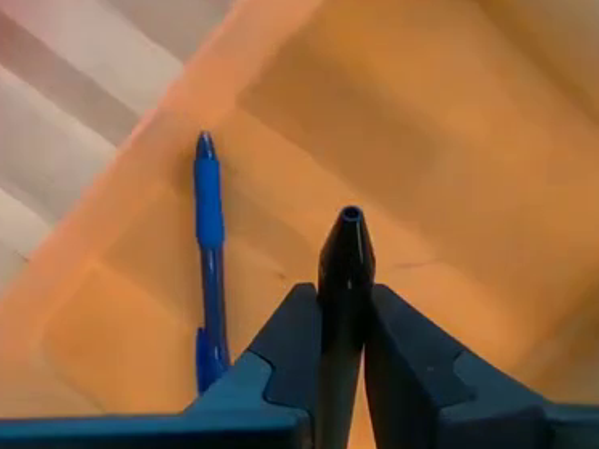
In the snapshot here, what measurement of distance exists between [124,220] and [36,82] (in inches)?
2.60

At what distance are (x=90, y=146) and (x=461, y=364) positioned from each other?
18.7 centimetres

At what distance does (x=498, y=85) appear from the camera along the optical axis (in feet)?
0.674

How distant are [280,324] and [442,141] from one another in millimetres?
147

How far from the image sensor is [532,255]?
0.718 ft

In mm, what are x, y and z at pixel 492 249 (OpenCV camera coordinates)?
(81, 10, 219)

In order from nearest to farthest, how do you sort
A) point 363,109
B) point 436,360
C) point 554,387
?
1. point 436,360
2. point 363,109
3. point 554,387

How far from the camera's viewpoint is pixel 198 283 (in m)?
0.226

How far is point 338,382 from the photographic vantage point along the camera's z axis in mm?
100

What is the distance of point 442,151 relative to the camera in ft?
0.693

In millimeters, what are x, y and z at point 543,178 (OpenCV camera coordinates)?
(100, -19, 212)

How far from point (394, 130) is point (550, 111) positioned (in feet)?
0.204

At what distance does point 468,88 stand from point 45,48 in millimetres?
170

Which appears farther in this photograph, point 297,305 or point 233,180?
point 233,180

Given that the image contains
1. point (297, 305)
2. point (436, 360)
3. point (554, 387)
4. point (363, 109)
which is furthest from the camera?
point (554, 387)

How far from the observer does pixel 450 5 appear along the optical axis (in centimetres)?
20.0

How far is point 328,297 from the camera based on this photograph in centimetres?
9.8

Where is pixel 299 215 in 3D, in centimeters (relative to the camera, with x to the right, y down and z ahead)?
(0.0, -0.4, 21.8)

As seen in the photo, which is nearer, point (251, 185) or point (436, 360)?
point (436, 360)

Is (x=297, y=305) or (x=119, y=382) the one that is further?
(x=119, y=382)

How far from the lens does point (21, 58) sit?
0.207 meters

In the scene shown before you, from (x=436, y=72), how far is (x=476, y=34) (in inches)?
0.82

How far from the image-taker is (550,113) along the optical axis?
207 millimetres
